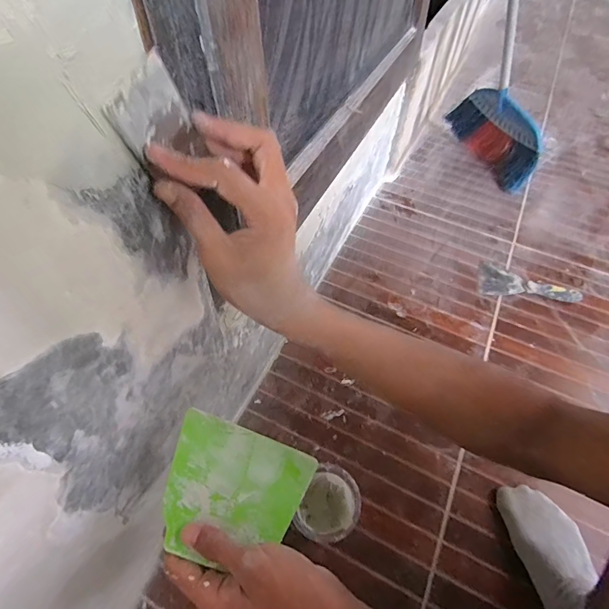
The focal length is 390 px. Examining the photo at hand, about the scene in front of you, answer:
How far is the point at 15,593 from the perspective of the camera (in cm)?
29.8

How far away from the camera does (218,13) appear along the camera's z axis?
0.246 m

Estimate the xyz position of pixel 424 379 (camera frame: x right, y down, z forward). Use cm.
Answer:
(9.5, 5.9, 30.8)

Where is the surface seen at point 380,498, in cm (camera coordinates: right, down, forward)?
(11.7, 29.6, 59.5)

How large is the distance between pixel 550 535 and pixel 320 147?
61.2 centimetres

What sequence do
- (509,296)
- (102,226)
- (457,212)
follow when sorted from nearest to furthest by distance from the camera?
(102,226), (509,296), (457,212)

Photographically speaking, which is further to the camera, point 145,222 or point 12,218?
point 145,222

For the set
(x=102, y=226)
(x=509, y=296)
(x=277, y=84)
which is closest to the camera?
(x=102, y=226)

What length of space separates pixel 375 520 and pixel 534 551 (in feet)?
0.706

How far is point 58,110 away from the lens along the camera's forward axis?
18.0cm

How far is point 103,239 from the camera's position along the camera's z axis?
233 millimetres

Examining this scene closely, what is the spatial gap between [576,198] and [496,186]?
23.0 cm

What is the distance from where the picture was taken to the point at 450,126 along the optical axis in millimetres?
1216

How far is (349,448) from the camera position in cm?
63.2

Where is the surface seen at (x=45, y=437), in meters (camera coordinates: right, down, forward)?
(-0.170, 0.087, 0.256)

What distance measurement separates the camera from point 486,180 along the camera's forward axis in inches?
42.98

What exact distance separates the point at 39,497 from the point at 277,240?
24.4 centimetres

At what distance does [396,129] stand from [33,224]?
36.56 inches

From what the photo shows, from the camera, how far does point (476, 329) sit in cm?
78.7

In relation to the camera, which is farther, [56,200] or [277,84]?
[277,84]

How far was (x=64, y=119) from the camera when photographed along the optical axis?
18.4 cm

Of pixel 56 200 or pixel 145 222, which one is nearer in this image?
pixel 56 200

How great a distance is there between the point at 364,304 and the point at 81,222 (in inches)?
25.52
